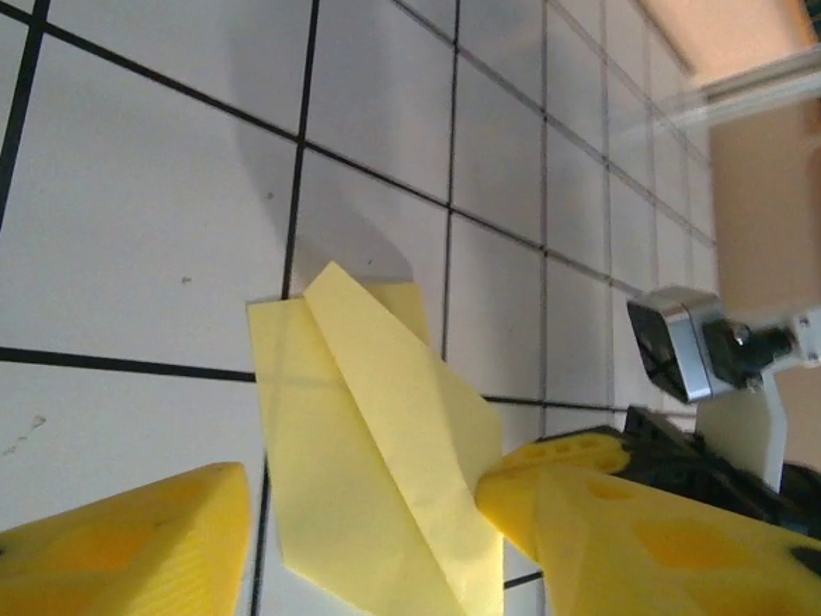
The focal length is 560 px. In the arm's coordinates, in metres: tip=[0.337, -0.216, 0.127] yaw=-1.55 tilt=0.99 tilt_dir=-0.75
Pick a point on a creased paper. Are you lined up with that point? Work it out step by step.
Creased paper: pixel (372, 439)
Going straight down, the gripper lands at: (118, 442)
Offset right in the picture ~ 0.104 m
Offset up in the picture ~ -0.005 m
Picture right, in the arm's axes = (cos(yaw), sin(yaw)) = (cos(-1.55), sin(-1.55)) = (0.021, -1.000)
Picture up, in the arm's axes = (-sin(yaw), cos(yaw)) = (1.000, 0.021)
Move = offset right * picture right + offset up * picture up = 0.104 * (0.021, -1.000) + (-0.005) * (1.000, 0.021) = (-0.003, -0.104) m
Goal = tip + move = (0.337, -0.216) + (-0.003, -0.104) = (0.334, -0.320) m
Length of the move = sqrt((-0.003)**2 + (-0.104)**2) = 0.104 m
Lined up (within 0.02 m)? 0.104 >= 0.02, so no
